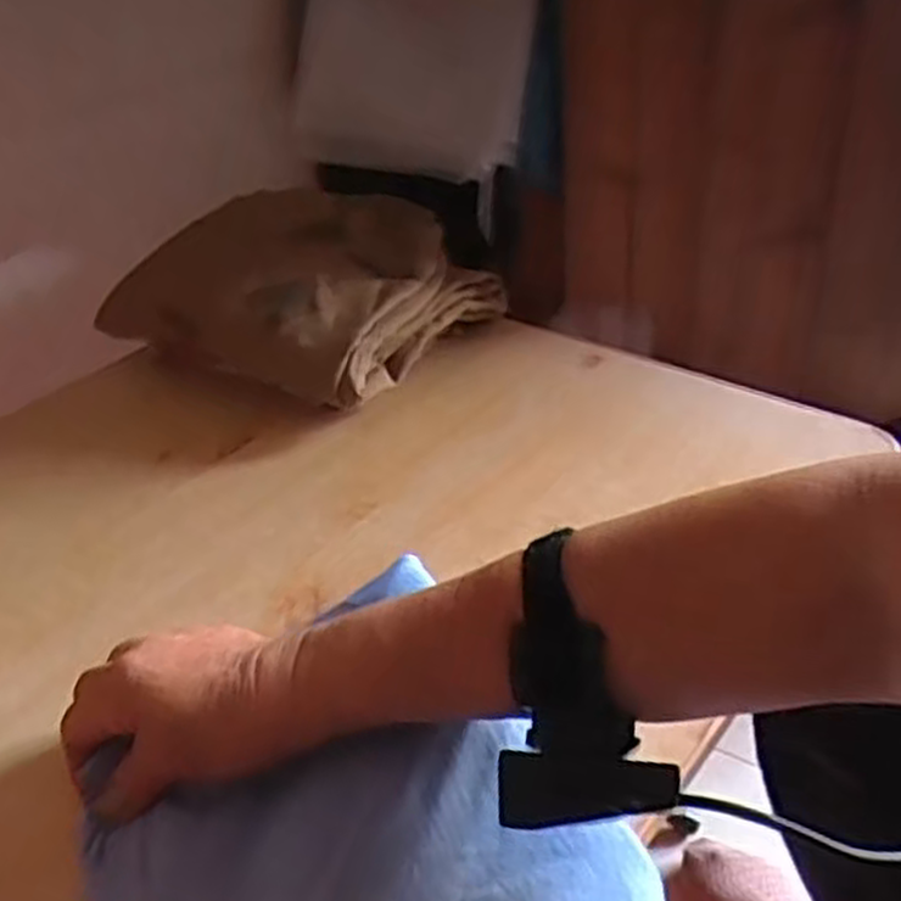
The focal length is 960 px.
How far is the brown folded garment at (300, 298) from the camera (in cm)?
79.7
